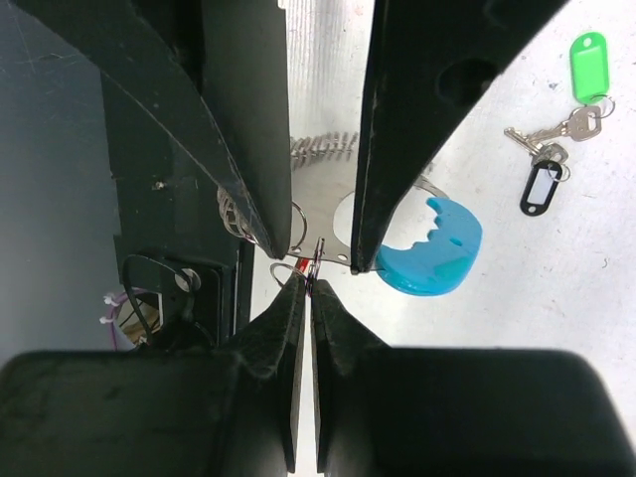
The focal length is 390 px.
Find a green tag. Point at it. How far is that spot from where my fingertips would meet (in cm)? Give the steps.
Where the fingertips would meet: at (308, 286), depth: about 14.9 cm
Green tag: at (588, 52), depth: about 27.7 cm
Forward = object depth - fingertip depth = 27.7 - 14.9 = 12.8 cm
Right of the fingertips: about 19.8 cm
Down from the fingertips: about -15.1 cm
Total distance = sqrt(forward^2 + right^2 + down^2) = sqrt(12.8^2 + 19.8^2 + (-15.1)^2) = 28.0 cm
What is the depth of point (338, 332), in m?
0.090
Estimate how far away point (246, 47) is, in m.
0.078
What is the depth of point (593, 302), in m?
0.355
